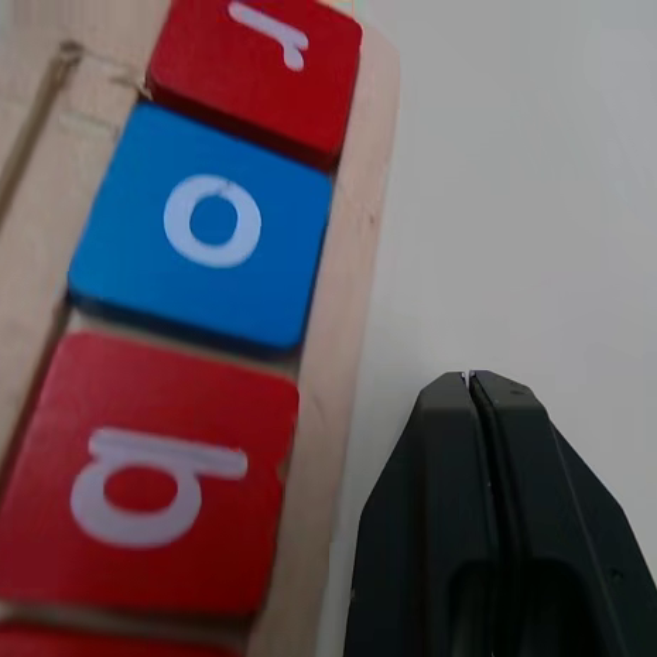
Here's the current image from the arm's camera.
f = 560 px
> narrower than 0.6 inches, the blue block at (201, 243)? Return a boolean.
False
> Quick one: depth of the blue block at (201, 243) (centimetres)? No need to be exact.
Approximately 9 centimetres.
